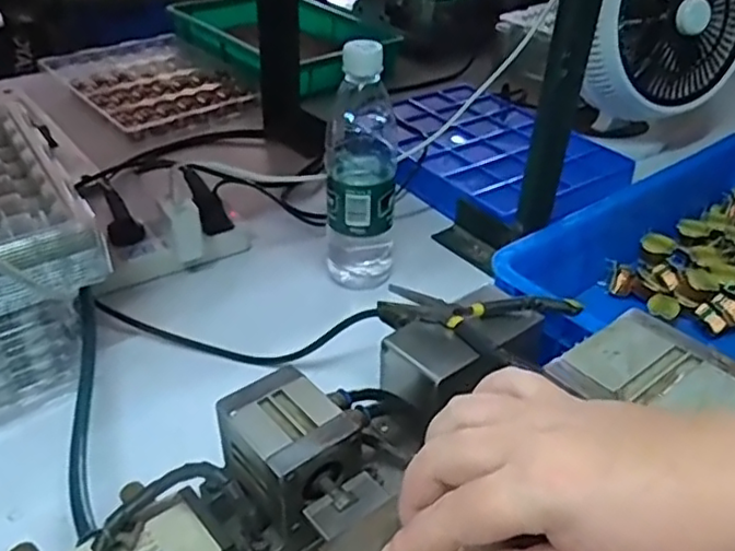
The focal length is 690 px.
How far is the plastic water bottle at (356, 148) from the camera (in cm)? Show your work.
Opposite edges: (360, 38), (360, 289)
Actual size ≈ 22.9 cm
Apparent size = 289 - 38 = 251 px
Depth = focal length · actual size / apparent size = 690 · 22.9 / 251 = 63.0 cm
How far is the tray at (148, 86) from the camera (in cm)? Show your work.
Opposite edges: (39, 62), (257, 97)
Actual size ≈ 34.3 cm
Apparent size = √((257 - 39)² + (97 - 62)²) = 221 px
Depth = focal length · actual size / apparent size = 690 · 34.3 / 221 = 107.1 cm
